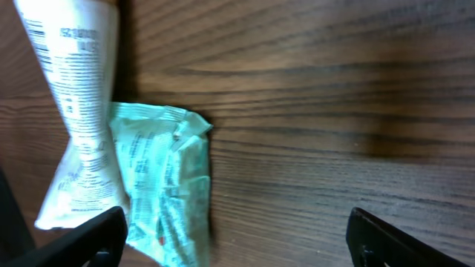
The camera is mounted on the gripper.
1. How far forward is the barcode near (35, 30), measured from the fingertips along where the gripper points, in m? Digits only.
0.059
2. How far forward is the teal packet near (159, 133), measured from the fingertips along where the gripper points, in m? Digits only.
0.055
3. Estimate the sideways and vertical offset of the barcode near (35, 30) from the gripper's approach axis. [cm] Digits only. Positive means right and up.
(-10.2, 6.8)
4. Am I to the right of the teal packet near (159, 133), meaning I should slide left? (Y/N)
Y.
